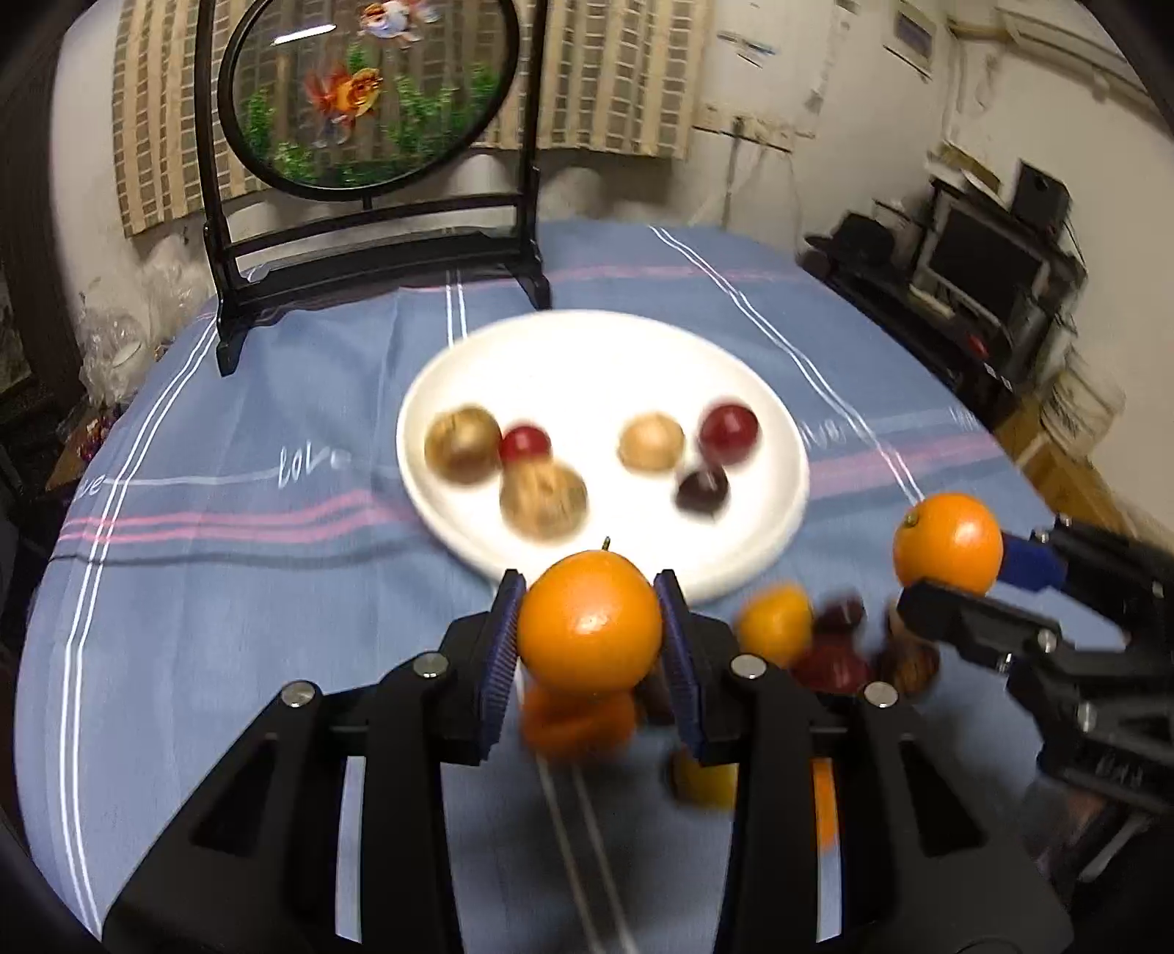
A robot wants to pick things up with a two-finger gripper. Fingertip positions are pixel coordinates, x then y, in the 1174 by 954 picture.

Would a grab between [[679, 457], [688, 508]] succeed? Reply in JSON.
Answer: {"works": false, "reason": "blocked"}

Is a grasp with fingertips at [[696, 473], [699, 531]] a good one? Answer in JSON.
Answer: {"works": true}

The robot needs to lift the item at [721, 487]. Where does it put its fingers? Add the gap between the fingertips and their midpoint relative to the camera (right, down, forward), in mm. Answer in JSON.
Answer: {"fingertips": [[673, 478], [718, 529]], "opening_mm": 43, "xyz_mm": [63, 22, 257]}

